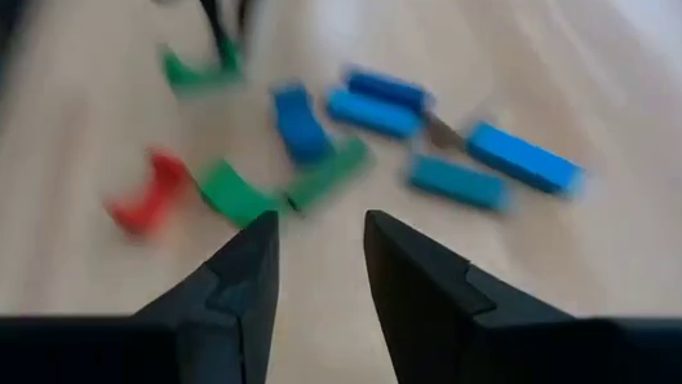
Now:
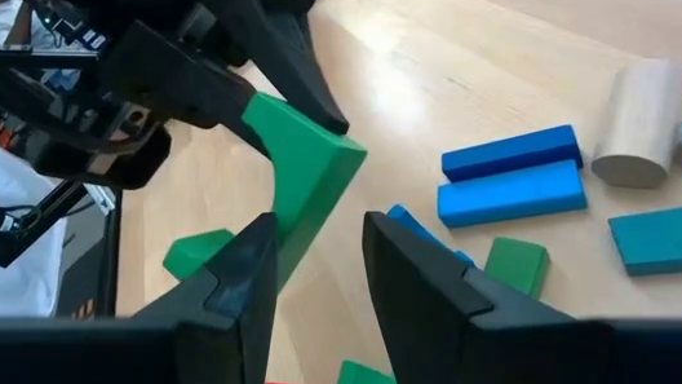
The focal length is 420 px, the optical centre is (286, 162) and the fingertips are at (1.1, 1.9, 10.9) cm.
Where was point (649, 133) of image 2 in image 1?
[461, 117]
